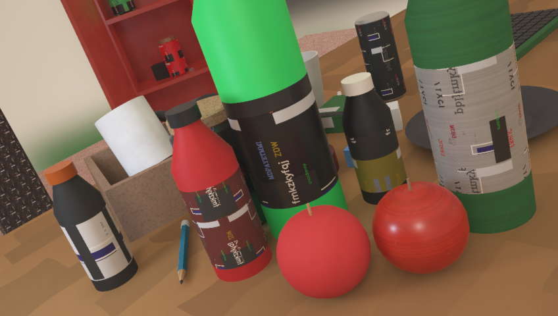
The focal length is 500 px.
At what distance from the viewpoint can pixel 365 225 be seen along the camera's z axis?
494 mm

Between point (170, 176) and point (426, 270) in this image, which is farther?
point (170, 176)

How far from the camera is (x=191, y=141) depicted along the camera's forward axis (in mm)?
434

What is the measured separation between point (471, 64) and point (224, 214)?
9.43 inches

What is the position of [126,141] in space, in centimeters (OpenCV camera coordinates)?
(-19.6, -2.1, 64.3)

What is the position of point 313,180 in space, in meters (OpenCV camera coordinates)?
(0.033, 0.022, 0.482)

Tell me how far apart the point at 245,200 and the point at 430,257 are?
173 millimetres

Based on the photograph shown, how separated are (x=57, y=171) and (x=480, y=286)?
0.40m

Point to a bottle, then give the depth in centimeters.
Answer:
[371,139], 48.9 centimeters

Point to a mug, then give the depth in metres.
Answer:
[135,135], 0.643 metres

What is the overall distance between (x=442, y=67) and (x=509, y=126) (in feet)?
0.24

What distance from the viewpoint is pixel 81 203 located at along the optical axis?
50.2cm

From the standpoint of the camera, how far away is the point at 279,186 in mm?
481

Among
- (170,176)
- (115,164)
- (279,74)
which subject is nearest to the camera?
(279,74)

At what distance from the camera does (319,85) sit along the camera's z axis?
804 millimetres

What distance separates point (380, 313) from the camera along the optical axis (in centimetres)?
37.9

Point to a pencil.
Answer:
[183,250]

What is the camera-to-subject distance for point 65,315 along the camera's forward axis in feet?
1.70

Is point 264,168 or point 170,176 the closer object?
point 264,168

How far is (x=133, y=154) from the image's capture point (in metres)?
0.65
